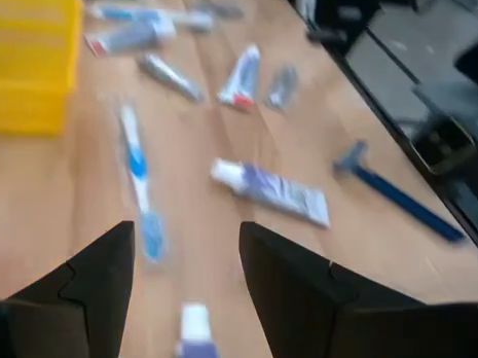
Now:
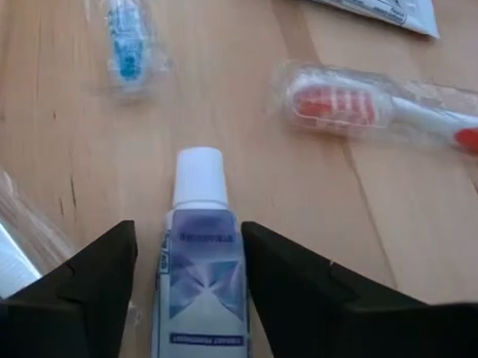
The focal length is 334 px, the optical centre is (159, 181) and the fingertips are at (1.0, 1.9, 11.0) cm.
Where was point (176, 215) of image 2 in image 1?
[184, 346]
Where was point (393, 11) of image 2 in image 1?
[303, 212]
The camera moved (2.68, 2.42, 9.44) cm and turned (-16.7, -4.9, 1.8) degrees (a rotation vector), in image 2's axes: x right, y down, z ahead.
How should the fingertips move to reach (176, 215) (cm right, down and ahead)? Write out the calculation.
Same point in image 1: (184, 346)
Lens distortion: small
With the camera's turn undone = (184, 346) rotated by (16.7, 4.9, -1.8) degrees = (213, 237)
Shift in x = 213 − 176 = 37 px
Pixels from centre = 213 − 159 = 54 px
Depth = (focal length × move right − pixels from centre × move ahead) ÷ shift = (334 × 2.68 − 54 × 9.44) ÷ 37 = (895.12 − 509.76) ÷ 37 = 385.36 ÷ 37 = 10.4 cm
Right of the camera = (x − centre x) × depth ÷ focal length = (176 − 159) × 10.4 ÷ 334 = 0.5 cm
Down from the camera = (y − centre y) × depth ÷ focal length = (215 − 181) × 10.4 ÷ 334 = 1.1 cm
Offset = (right, down, depth) − fingertips = (0.5, 1.1, 10.4) − (1.0, 1.9, 11.0) = (-0.5, -0.8, -0.6) cm
Would closing now pinch that exact spot? maybe
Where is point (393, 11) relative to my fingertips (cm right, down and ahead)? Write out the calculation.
Same point in image 1: (303, 212)
Lens distortion: small
With the camera's turn undone = (303, 212) rotated by (16.7, 4.9, -1.8) degrees = (341, 107)
Shift in y = 107 − 11 = 96 px
Pixels from centre = 107 − 181 = -74 px
Depth = (focal length × move down − pixels from centre × move ahead) ÷ shift = (334 × 2.42 − (-74) × 9.44) ÷ 96 = (808.28 − (-698.56)) ÷ 96 = 1506.84 ÷ 96 = 15.7 cm
Right of the camera ≈ 11.2 cm
Down from the camera ≈ -8.1 cm
Offset = (right, down, depth) − fingertips = (11.2, -8.1, 15.7) − (1.0, 1.9, 11.0) = (10.2, -10.0, 4.7) cm
Would closing now pinch that exact spot? no
